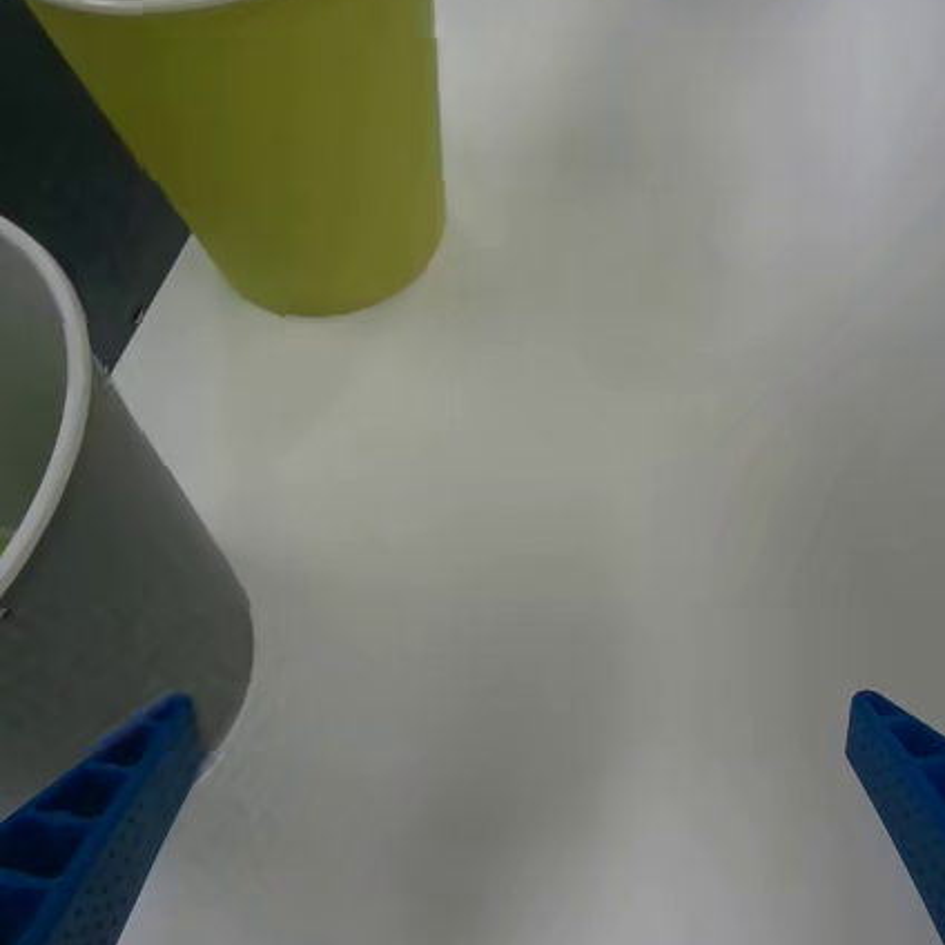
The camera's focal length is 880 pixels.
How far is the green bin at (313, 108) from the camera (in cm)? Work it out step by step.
Real size ≈ 17.5 cm
Edge pixels: (49, 40), (433, 28)
Size in the image = √((433 − 49)² + (40 − 28)²) = 384 px
Depth = focal length × real size / size in the image = 880 × 17.5 / 384 = 40.1 cm
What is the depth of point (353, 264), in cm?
51.4
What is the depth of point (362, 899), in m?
0.393
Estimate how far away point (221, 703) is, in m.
0.411
